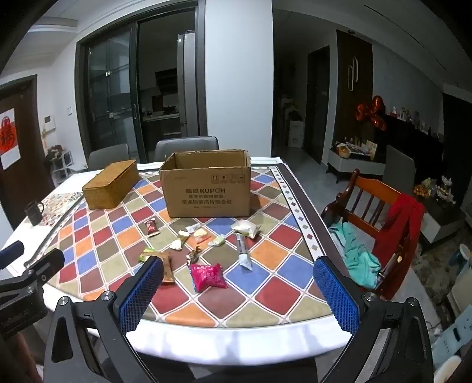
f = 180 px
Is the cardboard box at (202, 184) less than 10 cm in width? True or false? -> False.
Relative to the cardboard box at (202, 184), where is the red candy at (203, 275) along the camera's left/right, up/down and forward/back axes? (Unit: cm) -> 2.6 cm right; 17.9 cm down; 13.0 cm back.
